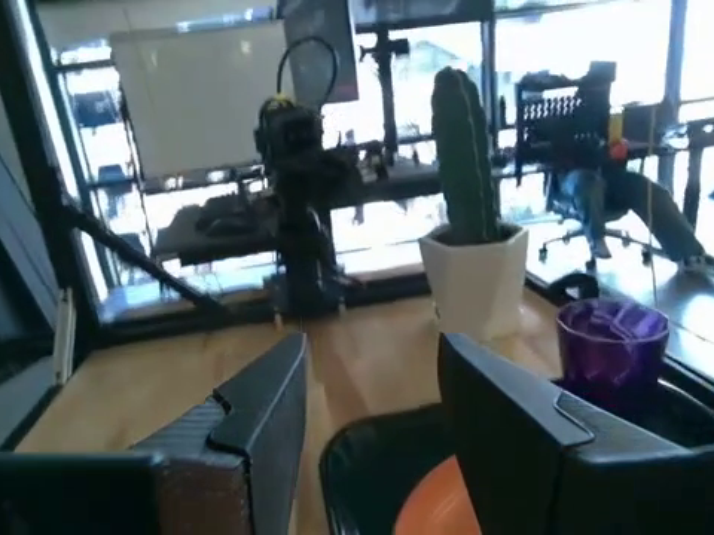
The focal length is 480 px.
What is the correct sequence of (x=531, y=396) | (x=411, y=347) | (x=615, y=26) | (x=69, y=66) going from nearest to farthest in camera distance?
(x=531, y=396) → (x=411, y=347) → (x=69, y=66) → (x=615, y=26)

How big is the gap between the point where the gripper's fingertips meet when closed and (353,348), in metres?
0.591

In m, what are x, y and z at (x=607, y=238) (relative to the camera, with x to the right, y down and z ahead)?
(1.665, -0.192, 3.276)

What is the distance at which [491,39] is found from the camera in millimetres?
3504

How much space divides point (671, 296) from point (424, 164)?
2080 millimetres

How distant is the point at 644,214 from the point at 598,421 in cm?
331.7

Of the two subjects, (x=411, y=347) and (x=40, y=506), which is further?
(x=411, y=347)

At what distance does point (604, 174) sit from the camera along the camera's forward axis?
9.646 feet

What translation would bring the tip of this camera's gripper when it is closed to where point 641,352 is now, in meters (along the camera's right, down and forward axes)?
(0.231, 0.052, 0.299)

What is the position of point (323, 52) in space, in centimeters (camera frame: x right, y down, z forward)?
(-8.9, -56.3, 125.7)

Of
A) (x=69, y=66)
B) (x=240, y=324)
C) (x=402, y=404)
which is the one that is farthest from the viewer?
(x=69, y=66)

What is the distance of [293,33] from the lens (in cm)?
138.0

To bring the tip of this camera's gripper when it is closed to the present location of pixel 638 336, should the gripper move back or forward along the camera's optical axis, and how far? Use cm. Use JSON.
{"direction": "forward", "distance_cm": 33.5}

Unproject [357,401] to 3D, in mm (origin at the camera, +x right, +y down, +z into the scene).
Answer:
(0, 158, 563)

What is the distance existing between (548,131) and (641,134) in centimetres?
50.6

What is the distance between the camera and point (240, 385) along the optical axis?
0.247 feet

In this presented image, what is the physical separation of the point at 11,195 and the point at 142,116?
94.3cm

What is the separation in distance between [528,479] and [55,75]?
3891 mm

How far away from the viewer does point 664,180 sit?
3.135 meters

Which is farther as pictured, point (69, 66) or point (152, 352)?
point (69, 66)

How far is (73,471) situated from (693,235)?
138.67 inches

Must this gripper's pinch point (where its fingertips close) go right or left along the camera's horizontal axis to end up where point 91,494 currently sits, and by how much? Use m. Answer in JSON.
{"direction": "left", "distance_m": 0.024}

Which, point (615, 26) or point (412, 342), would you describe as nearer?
point (412, 342)

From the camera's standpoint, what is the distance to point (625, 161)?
261.3 centimetres

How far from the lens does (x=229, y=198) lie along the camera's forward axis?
137.4 centimetres

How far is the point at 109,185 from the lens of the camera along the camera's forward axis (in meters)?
3.347

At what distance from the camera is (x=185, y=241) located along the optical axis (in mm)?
1159
